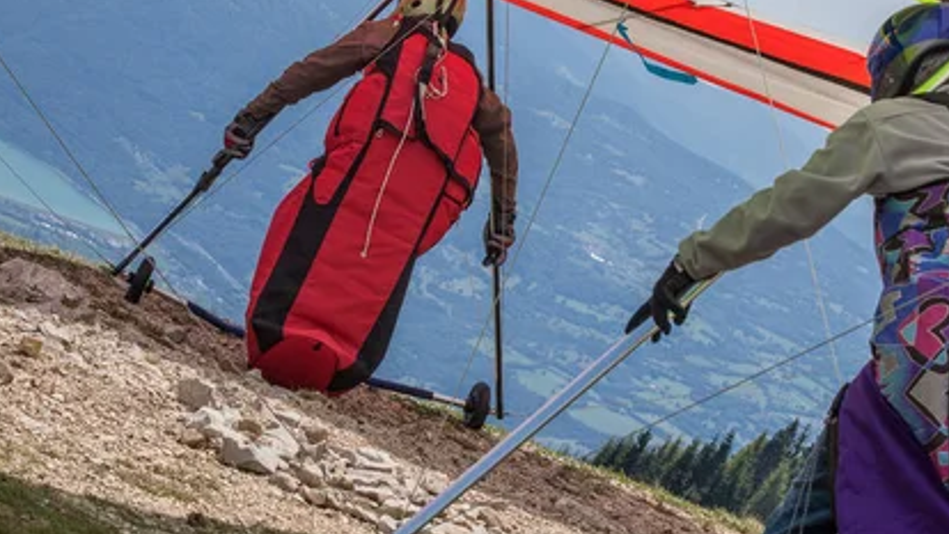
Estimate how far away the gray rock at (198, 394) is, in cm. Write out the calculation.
Edge pixels: (176, 394), (215, 394)
Physical size ≈ 14.6 cm
Size in pixels = 215 - 176 = 39 px
Focal length ≈ 1380 px
Distance = focal length × physical size / size in pixels = 1380 × 14.6 / 39 = 516.6 cm
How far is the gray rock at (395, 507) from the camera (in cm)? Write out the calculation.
Edge pixels: (382, 500), (414, 514)
Physical size ≈ 12.4 cm
Size in pixels = √((414 - 382)² + (514 - 500)²) = 35 px
Distance = focal length × physical size / size in pixels = 1380 × 12.4 / 35 = 488.9 cm
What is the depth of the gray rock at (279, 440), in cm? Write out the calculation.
Edge pixels: (264, 430), (297, 455)
Physical size ≈ 15.1 cm
Size in pixels = √((297 - 264)² + (455 - 430)²) = 41 px
Distance = focal length × physical size / size in pixels = 1380 × 15.1 / 41 = 508.2 cm
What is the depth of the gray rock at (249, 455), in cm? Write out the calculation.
Edge pixels: (217, 448), (279, 465)
Physical size ≈ 22.1 cm
Size in pixels = √((279 - 217)² + (465 - 448)²) = 64 px
Distance = focal length × physical size / size in pixels = 1380 × 22.1 / 64 = 476.5 cm
